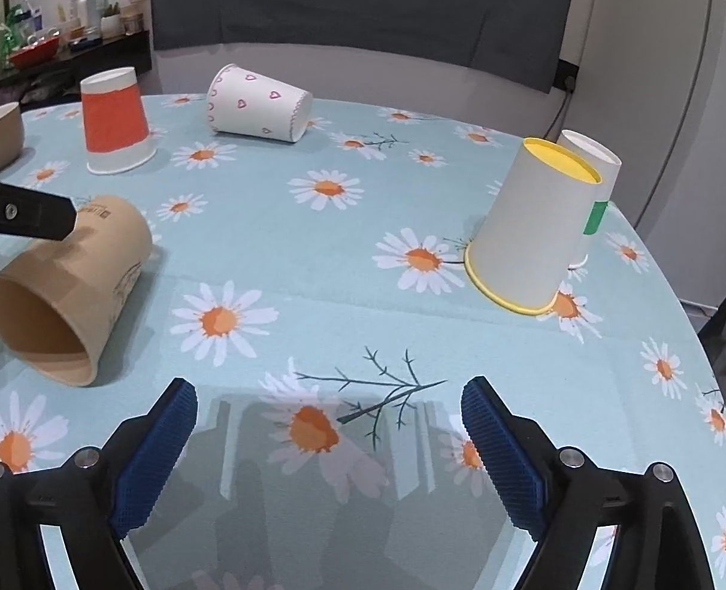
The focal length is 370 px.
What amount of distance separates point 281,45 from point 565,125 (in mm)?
826

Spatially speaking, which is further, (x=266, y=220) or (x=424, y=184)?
(x=424, y=184)

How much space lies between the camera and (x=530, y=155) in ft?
0.579

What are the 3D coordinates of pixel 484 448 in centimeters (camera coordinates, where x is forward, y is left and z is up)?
(9.8, -3.7, -4.5)

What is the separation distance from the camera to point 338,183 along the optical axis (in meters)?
0.291

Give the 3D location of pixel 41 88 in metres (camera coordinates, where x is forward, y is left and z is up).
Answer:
(0.601, 0.876, 0.578)

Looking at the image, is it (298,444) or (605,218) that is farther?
(605,218)

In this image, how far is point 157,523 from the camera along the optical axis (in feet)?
0.352

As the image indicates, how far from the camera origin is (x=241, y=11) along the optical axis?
0.724m

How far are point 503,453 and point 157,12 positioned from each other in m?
1.215

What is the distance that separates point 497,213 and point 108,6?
1.230 metres

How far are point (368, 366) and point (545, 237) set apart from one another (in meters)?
0.121

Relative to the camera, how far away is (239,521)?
4.60 inches

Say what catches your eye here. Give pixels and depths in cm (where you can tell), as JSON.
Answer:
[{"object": "green-marked cup", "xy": [605, 182]}, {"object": "yellow-rimmed cup", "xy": [529, 232], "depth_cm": 19.2}]

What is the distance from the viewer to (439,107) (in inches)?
35.77

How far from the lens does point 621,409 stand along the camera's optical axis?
176 mm

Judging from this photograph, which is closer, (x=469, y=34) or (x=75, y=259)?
(x=75, y=259)

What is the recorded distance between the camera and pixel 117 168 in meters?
0.268
